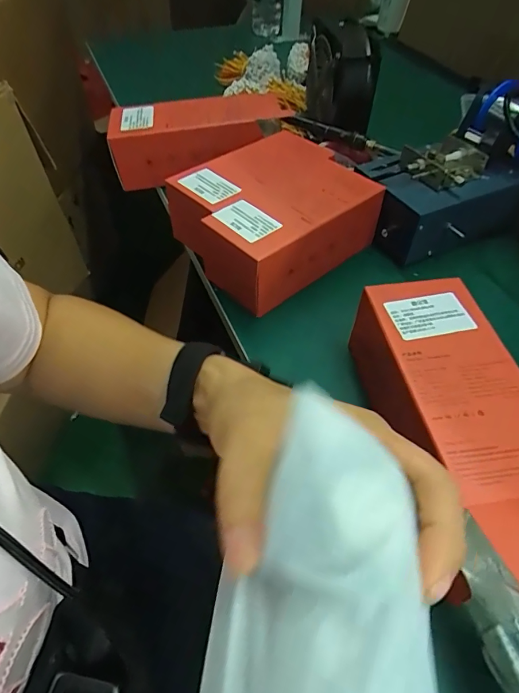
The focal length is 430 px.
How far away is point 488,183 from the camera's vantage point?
47.1 cm

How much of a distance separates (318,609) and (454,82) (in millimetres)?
937

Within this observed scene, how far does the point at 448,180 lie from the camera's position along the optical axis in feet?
1.476

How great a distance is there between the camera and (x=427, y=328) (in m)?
0.325

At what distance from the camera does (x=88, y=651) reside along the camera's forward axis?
28.7 centimetres

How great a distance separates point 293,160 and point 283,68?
40.3 cm

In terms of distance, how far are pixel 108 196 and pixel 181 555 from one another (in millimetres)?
1294

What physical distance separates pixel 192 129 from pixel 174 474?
61.4 centimetres

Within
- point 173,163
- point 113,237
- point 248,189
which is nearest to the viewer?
point 248,189

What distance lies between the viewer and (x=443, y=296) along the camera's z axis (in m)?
0.344

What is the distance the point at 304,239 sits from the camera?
0.402 meters

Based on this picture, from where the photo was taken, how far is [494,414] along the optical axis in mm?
275

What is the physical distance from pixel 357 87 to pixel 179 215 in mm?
315

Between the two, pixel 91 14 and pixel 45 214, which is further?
pixel 91 14

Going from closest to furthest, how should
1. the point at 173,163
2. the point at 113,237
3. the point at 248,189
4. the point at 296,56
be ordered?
the point at 248,189
the point at 173,163
the point at 296,56
the point at 113,237

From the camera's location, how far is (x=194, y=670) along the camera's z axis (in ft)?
1.317

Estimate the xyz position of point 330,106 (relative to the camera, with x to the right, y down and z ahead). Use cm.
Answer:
(10.5, -35.1, 62.4)

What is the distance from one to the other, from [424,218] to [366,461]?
362 millimetres

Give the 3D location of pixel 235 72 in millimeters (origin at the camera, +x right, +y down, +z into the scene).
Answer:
(-44, -496, 771)

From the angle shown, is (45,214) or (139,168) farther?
(45,214)

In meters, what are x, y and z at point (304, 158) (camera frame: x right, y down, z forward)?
(0.053, -0.220, 0.498)

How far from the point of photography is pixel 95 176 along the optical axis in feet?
4.460

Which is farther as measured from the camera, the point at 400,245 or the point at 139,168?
the point at 139,168
